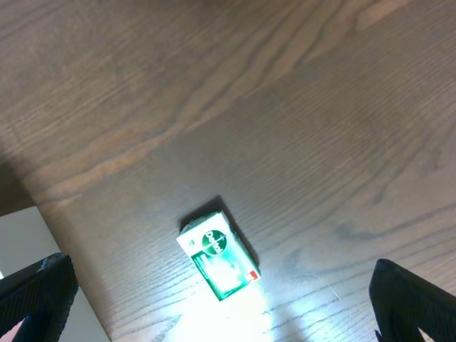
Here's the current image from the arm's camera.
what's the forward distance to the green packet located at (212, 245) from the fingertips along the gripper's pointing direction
Roughly 193 millimeters.
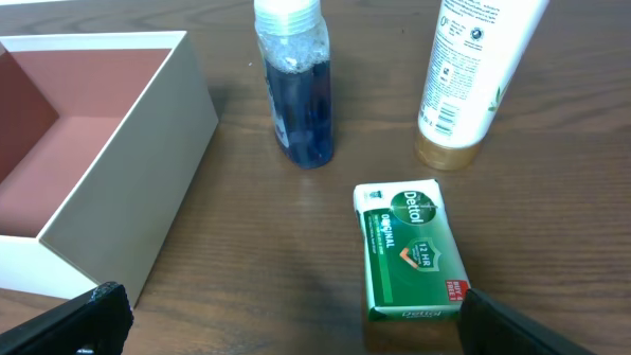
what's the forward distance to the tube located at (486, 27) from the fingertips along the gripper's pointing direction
Roughly 129 millimeters.
